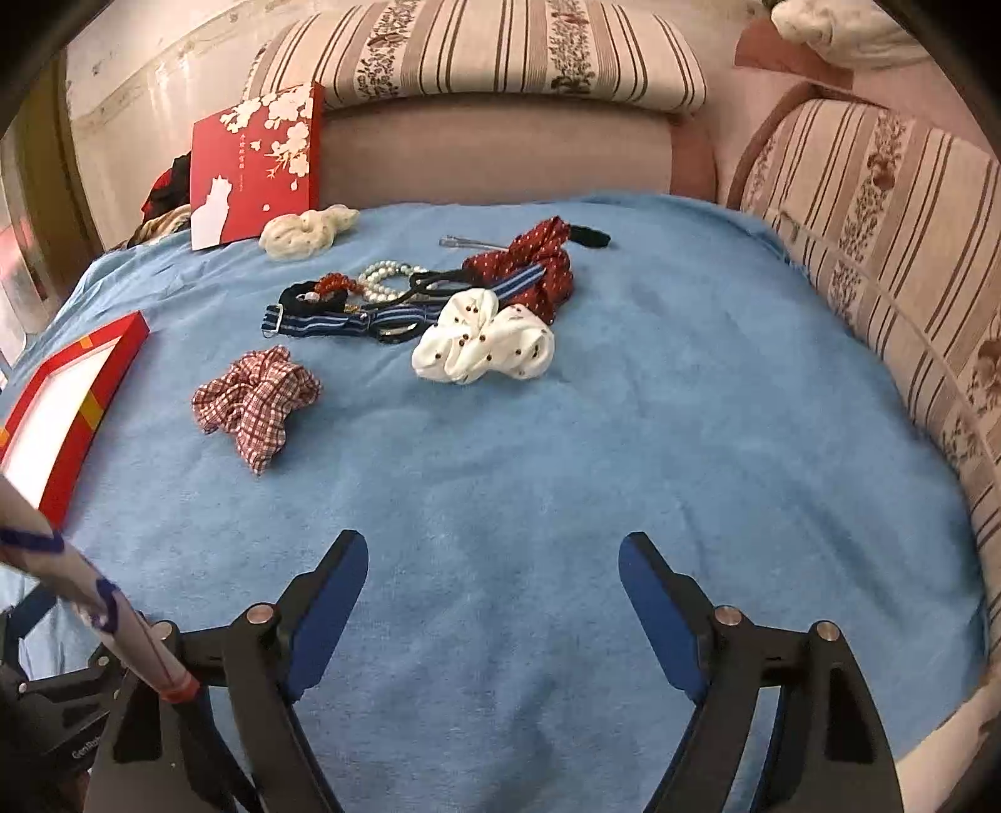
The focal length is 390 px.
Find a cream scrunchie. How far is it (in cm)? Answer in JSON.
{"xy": [474, 339], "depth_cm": 19.6}
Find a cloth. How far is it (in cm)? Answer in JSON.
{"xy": [248, 402], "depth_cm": 18.0}
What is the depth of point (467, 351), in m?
0.20
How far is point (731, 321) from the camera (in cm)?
28.5
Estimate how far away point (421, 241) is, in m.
0.37
